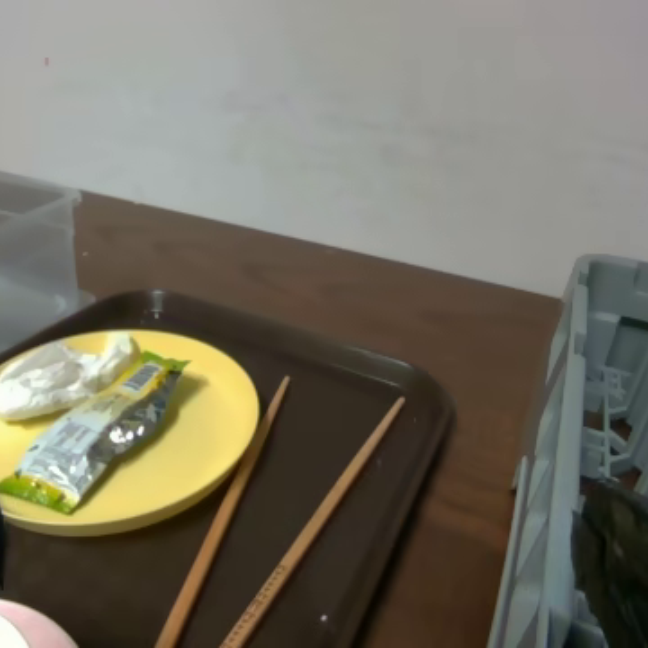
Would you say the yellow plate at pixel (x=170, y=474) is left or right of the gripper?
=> left
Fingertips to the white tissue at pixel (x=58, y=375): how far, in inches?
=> 12.5
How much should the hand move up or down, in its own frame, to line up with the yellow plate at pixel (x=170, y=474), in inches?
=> down by 5.8
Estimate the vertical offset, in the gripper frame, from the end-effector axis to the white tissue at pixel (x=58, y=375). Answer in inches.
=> down by 4.6
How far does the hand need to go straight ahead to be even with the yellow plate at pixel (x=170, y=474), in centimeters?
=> 19.4
